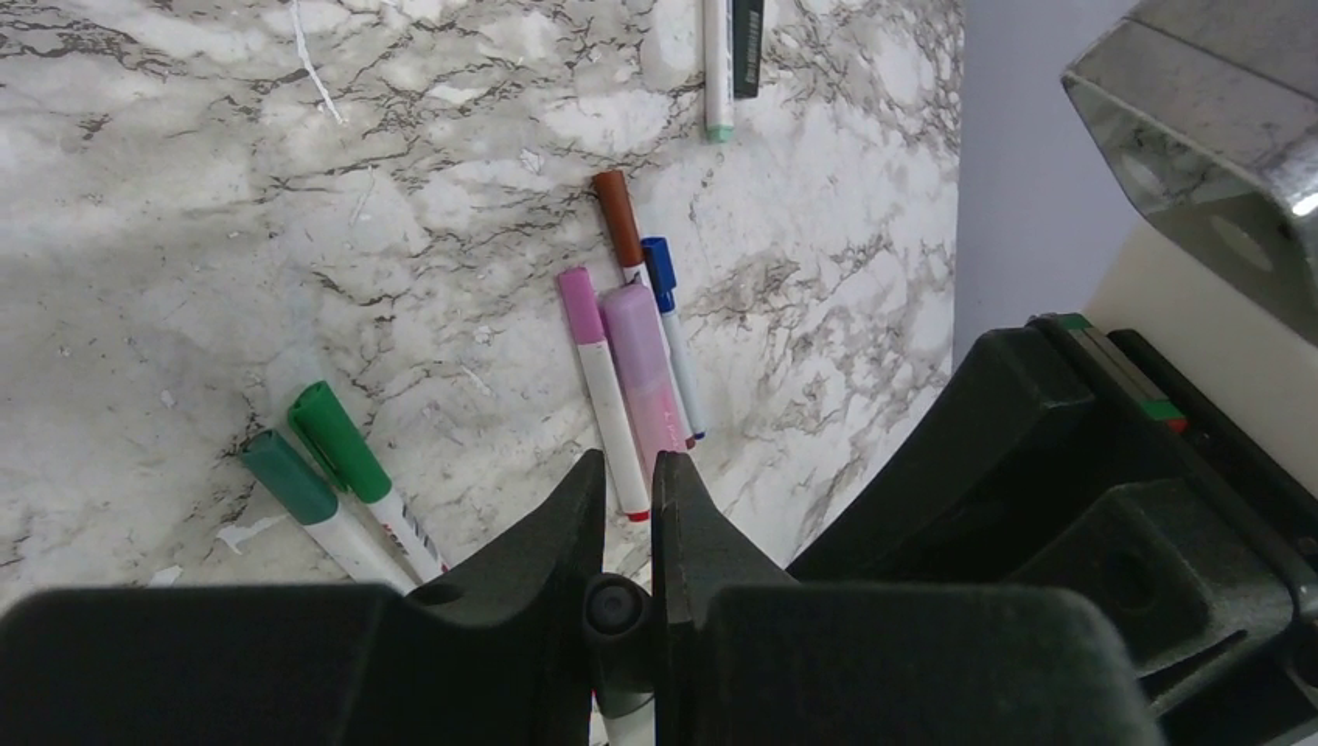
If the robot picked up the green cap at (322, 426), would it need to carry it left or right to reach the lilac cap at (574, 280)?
right
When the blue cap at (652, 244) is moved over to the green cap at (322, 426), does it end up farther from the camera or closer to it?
closer
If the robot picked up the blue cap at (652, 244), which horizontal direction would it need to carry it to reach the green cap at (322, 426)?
left
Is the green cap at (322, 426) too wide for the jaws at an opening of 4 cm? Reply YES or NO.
NO
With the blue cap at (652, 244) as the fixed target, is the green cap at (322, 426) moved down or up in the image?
up
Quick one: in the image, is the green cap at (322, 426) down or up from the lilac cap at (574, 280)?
down
